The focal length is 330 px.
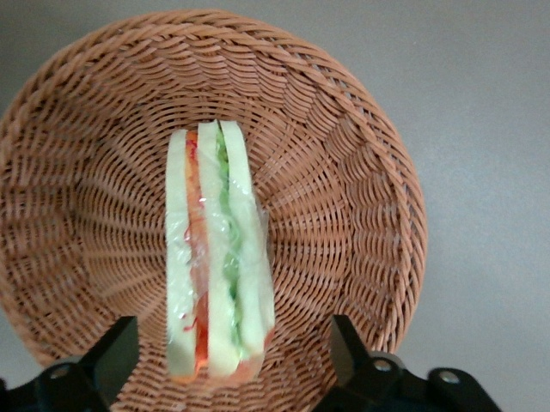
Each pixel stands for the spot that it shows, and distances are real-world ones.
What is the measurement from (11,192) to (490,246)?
347mm

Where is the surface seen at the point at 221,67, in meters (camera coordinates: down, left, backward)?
(-0.090, 0.035, -0.209)

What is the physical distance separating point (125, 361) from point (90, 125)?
0.17 meters

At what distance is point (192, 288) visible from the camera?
15.8 cm

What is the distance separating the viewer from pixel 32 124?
208 mm

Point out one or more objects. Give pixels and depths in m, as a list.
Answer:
- sandwich (219, 257): 0.162 m

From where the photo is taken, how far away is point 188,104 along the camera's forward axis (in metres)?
0.23

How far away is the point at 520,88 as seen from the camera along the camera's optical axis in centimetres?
23.4

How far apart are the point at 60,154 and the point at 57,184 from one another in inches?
0.91

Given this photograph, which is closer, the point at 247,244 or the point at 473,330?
the point at 247,244

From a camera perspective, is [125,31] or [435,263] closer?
[125,31]

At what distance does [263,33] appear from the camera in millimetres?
185

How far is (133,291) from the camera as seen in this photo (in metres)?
0.27

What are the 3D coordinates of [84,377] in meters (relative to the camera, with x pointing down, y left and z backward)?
(0.052, 0.061, -0.104)

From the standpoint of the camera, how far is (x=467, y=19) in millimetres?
228

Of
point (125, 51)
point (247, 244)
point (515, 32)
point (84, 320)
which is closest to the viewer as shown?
point (247, 244)

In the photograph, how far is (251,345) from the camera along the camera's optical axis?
15.3 cm

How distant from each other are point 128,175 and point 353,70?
0.593 feet
